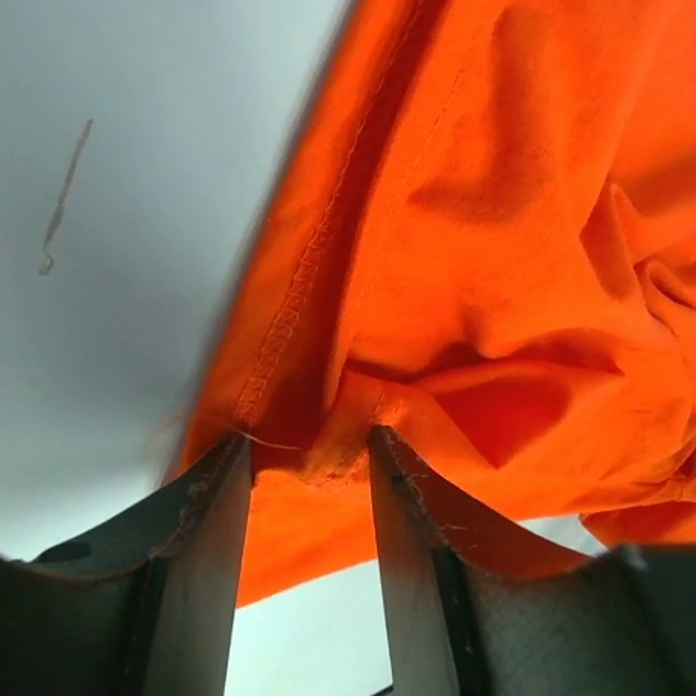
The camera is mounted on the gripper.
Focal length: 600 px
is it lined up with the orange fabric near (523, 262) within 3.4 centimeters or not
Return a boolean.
False
